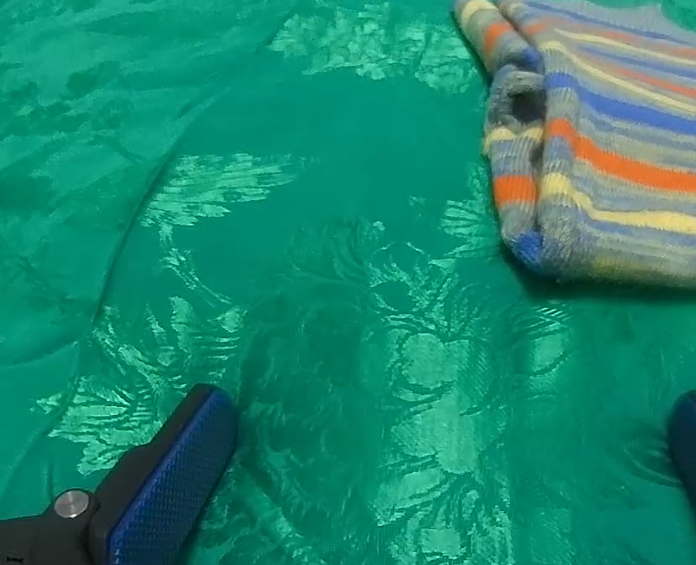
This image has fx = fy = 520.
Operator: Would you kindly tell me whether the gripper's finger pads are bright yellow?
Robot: No, they're dark blue.
Operator: I want the one farther from the camera, the shiny green leaf-patterned bedspread at pixel column 290, row 213 or the spot at pixel column 449, row 560.
Robot: It's the shiny green leaf-patterned bedspread at pixel column 290, row 213.
Operator: Does the spot at pixel column 488, row 236 or the spot at pixel column 681, row 334 sit farther from the camera?
Robot: I'd go with the spot at pixel column 488, row 236.
Operator: distance camera the spot at pixel column 97, row 141
Answer in cm.
Robot: That's 15.9 cm.
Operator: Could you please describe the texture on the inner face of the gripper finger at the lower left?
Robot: A fine, bumpy grid texture
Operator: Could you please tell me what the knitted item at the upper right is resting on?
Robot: The knitted item is resting on a shiny green fabric.
